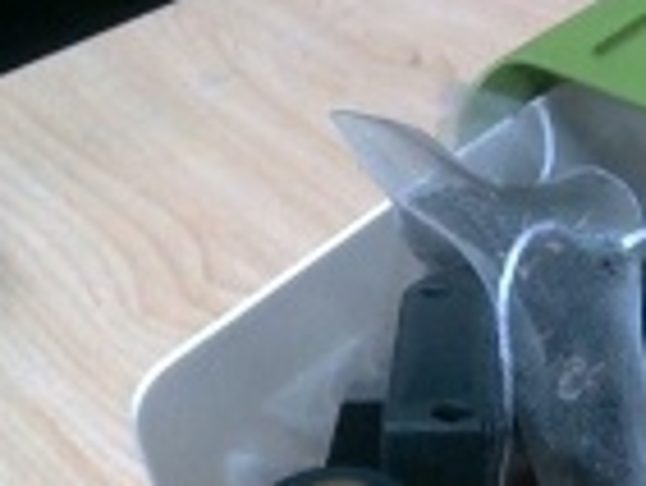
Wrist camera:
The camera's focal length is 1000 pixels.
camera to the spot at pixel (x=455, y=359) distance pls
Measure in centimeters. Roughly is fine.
Depth: 8cm.

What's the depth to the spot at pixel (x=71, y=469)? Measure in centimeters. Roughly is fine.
About 31cm from the camera.

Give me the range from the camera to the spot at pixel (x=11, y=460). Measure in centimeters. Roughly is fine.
It's about 32cm away.

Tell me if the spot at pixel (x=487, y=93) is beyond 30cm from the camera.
no

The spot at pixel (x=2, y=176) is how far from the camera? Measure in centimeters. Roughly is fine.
Estimated at 44cm.

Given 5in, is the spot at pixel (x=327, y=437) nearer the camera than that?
no

